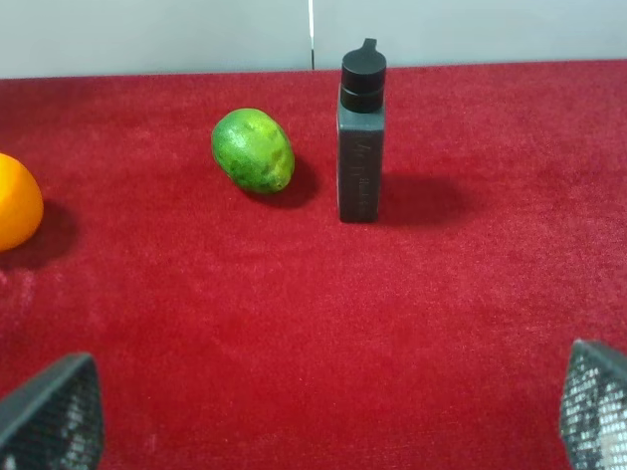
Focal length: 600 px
Out of the surface at (204, 165) and the surface at (187, 314), the one further from the camera is the surface at (204, 165).
The depth at the surface at (599, 75) is 64 cm.
The surface at (110, 36) has a depth from the camera of 66 cm.
The depth of the surface at (248, 391) is 41 cm.
The direct distance between the surface at (248, 391) and the surface at (110, 36) works out to 44 cm.
In this image, the depth of the surface at (232, 224) is roughly 51 cm.
